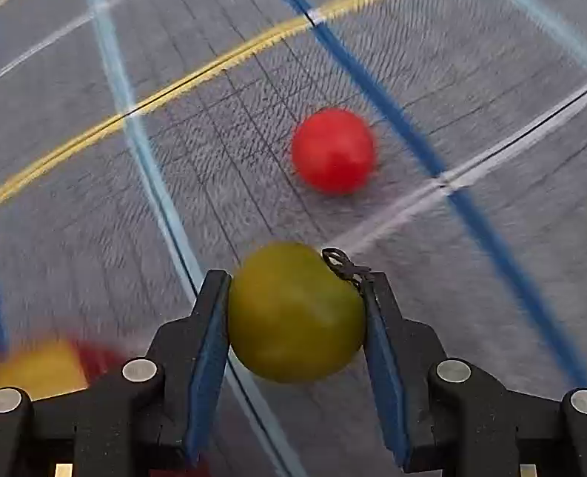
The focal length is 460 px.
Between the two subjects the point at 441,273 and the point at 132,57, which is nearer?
the point at 441,273

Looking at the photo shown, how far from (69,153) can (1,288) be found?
7.8 cm

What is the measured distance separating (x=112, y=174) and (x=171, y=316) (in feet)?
0.25

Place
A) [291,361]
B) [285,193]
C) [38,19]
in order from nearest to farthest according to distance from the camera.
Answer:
[291,361], [285,193], [38,19]

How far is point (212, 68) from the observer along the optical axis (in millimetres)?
210

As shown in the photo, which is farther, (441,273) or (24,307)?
(24,307)

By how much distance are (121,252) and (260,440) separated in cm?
9.5

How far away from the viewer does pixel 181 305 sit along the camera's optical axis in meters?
0.17

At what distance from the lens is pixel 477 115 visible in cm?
17.4

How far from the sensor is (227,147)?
0.628 ft

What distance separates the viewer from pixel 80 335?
17.5 centimetres

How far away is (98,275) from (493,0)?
231mm

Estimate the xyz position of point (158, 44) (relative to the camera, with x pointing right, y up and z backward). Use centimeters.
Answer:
(-7.4, 10.3, -22.4)

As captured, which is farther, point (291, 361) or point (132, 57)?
point (132, 57)

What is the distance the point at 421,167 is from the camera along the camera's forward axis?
0.561ft

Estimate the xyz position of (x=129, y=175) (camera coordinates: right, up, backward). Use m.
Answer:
(-0.075, 0.027, -0.197)

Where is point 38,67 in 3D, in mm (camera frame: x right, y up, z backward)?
(-163, 102, -241)

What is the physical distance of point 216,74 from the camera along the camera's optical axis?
207 mm

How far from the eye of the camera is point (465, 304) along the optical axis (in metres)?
0.15

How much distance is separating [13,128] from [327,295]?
222mm

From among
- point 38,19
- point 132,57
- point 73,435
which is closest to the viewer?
point 73,435

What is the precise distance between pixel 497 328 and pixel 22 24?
0.35m

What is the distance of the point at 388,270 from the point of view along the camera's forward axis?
161mm
